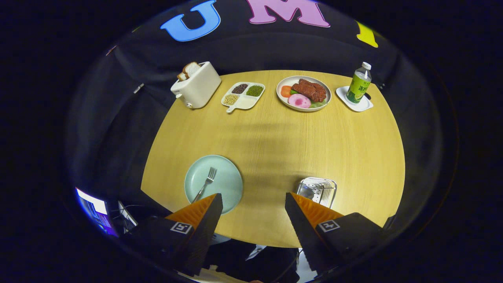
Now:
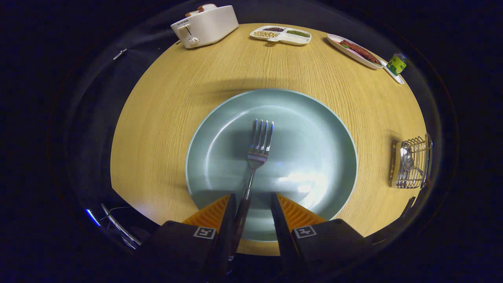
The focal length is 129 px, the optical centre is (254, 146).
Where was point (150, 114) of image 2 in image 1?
[171, 156]
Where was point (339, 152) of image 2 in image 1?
[240, 184]
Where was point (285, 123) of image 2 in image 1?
[220, 169]
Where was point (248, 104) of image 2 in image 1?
[207, 160]
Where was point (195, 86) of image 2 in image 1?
[191, 145]
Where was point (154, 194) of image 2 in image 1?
[170, 194]
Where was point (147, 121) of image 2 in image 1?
[169, 159]
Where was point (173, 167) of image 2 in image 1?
[180, 182]
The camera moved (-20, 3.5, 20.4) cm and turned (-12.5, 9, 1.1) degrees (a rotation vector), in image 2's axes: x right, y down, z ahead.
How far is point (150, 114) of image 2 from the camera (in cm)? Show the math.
In image 1: (171, 156)
Lens distortion: too large to triangulate
Estimated depth ≈ 19.4 cm
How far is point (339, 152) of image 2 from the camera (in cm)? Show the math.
In image 1: (240, 184)
Lens distortion: too large to triangulate
Estimated depth ≈ 14.1 cm
